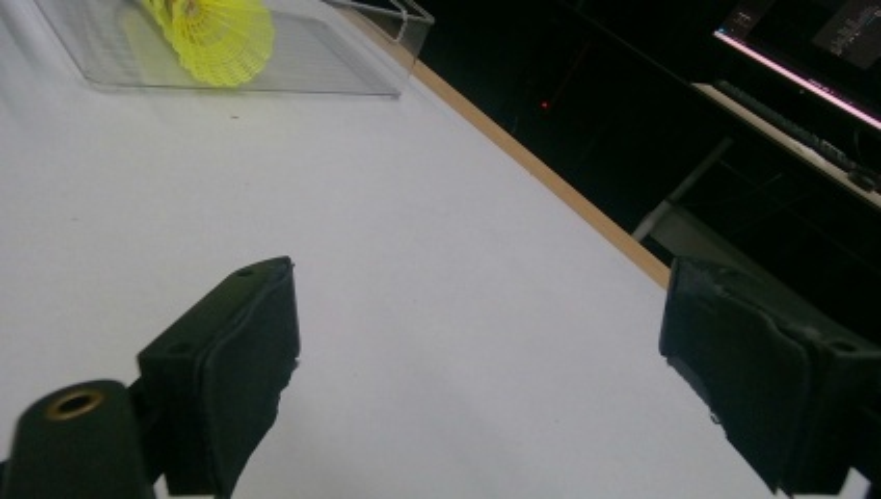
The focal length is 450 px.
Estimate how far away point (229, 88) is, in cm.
31.8
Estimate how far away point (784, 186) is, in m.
1.38
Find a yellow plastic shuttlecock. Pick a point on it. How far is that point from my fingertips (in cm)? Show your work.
Where the fingertips would meet: pixel (475, 276), depth ≈ 11.2 cm
Yellow plastic shuttlecock: pixel (219, 32), depth ≈ 28.1 cm
Forward = object depth − fingertip depth = 28.1 − 11.2 = 16.9 cm
Right of the fingertips ≈ -14.7 cm
Down from the fingertips ≈ -14.3 cm
Total distance = √(forward² + right² + down²) = √(16.9² + (-14.7)² + (-14.3)²) = 26.6 cm
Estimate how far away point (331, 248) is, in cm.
24.9
